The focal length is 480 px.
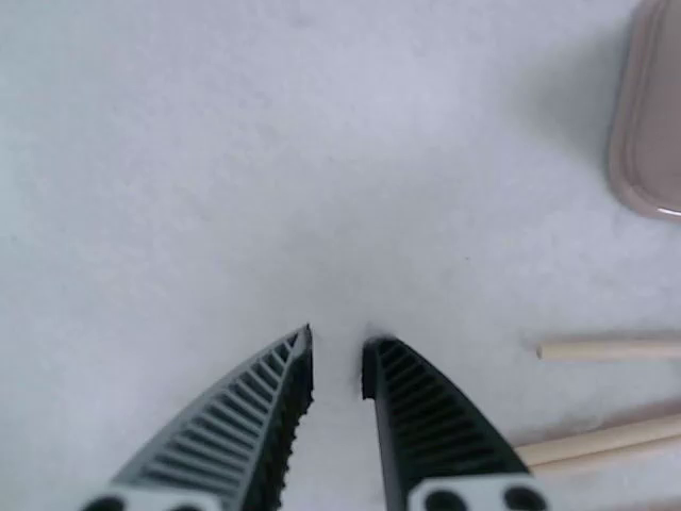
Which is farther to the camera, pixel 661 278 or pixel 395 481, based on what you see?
pixel 661 278

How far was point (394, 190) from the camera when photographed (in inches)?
5.60

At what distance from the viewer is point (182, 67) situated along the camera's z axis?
138 millimetres

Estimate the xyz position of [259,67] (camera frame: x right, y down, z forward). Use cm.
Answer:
(-2.0, -5.2, 13.9)

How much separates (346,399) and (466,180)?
0.245 feet

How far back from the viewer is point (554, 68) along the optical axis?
14.0cm

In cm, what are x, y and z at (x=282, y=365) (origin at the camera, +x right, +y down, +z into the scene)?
(-1.2, 2.9, 12.2)

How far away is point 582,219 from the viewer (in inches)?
5.64

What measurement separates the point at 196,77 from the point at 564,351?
134mm

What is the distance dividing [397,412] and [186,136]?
0.10 meters

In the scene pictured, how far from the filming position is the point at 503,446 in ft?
0.30

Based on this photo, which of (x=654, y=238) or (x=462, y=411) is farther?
(x=654, y=238)

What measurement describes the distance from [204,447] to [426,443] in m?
0.04

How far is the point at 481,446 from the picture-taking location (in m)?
0.09

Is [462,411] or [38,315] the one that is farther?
[38,315]

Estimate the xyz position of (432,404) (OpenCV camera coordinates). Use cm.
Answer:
(2.3, 3.4, 10.7)

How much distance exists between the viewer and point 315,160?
141 mm

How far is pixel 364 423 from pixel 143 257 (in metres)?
0.08

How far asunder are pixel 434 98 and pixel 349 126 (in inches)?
1.01

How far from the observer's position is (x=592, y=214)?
0.14 meters

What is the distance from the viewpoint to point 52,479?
151mm
